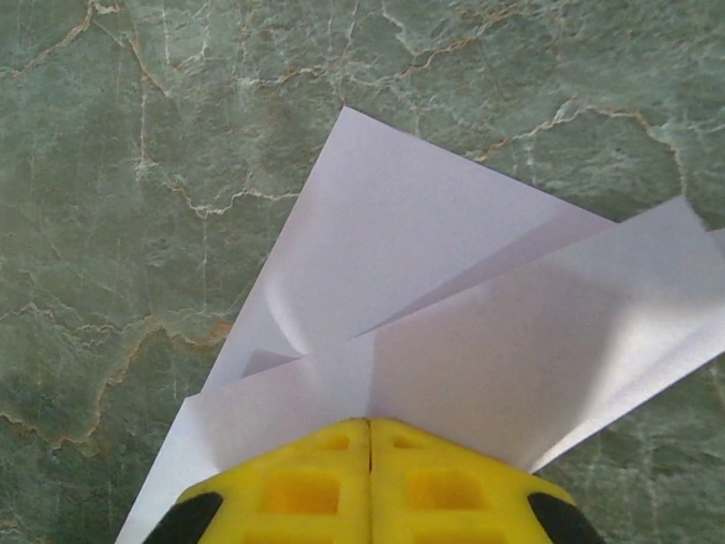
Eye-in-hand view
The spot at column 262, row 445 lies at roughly 0.11m from the camera.
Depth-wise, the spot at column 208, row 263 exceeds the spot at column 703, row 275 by 0.05m.
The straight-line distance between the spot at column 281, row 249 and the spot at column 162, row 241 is 0.04m.
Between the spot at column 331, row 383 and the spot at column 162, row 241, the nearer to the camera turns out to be the spot at column 331, row 383.
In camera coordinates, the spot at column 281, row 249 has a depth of 0.11m.
